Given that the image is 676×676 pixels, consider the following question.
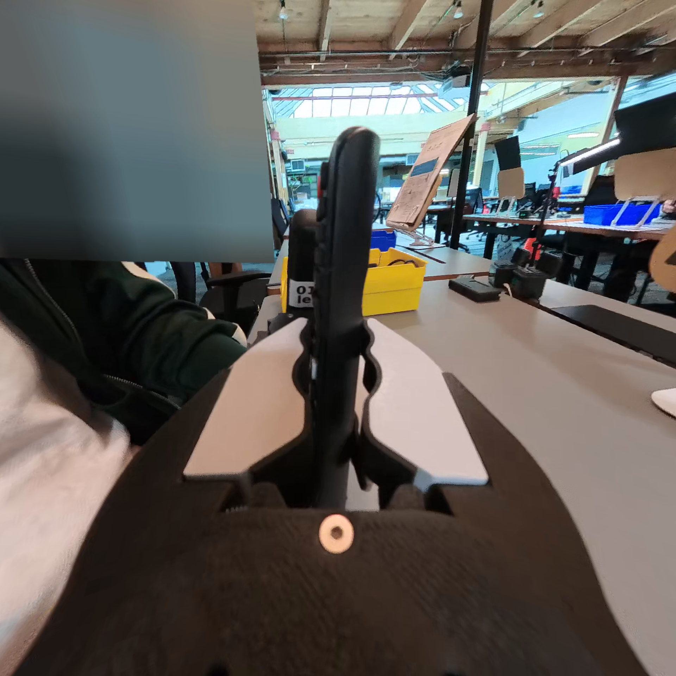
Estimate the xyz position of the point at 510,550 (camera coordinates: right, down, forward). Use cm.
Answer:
(3.2, 3.9, 5.2)

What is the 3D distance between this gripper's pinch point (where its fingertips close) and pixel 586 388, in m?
0.366

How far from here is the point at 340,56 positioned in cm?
471.7

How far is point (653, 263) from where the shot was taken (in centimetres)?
30.7

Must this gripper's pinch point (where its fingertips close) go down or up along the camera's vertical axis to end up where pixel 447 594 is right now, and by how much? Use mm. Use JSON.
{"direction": "down", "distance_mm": 47}

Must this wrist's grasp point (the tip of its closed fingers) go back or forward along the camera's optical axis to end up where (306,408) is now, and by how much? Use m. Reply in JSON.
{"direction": "back", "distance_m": 0.065}

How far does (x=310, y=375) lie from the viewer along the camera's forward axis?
0.361 ft

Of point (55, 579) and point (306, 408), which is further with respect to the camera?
point (55, 579)

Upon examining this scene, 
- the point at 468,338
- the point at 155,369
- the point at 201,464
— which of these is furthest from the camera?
the point at 468,338

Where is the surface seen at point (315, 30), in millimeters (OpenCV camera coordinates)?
(-354, -4794, 4421)

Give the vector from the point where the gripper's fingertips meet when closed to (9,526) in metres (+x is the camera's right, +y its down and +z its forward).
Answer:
(-0.217, 0.132, 0.042)

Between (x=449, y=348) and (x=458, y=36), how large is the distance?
22.513 ft

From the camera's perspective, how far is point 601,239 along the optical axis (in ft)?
5.566

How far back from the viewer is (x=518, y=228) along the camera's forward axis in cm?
232.1

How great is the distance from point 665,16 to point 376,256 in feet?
25.671

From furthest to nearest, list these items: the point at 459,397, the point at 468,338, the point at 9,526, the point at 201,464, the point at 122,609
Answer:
1. the point at 468,338
2. the point at 9,526
3. the point at 459,397
4. the point at 201,464
5. the point at 122,609

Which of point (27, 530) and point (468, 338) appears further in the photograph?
point (468, 338)

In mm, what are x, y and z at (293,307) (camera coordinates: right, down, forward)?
(-38, -26, 243)

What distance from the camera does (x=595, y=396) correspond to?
0.331 m

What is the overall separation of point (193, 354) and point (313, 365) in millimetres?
259

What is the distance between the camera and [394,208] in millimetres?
1382

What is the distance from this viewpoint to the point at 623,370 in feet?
1.229

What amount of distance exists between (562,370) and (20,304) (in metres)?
0.579

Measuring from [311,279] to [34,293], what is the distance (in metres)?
0.234

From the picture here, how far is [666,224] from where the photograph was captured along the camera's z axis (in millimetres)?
1558

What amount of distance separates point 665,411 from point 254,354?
0.432 meters

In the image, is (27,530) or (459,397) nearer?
(459,397)
